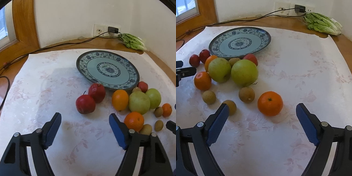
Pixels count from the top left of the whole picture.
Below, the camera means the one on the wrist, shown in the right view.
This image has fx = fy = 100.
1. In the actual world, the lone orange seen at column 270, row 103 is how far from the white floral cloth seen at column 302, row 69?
roughly 11.6cm
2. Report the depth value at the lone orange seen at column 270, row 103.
roughly 12.4cm
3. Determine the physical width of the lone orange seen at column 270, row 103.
roughly 3.6cm
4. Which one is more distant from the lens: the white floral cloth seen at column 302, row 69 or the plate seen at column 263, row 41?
the plate
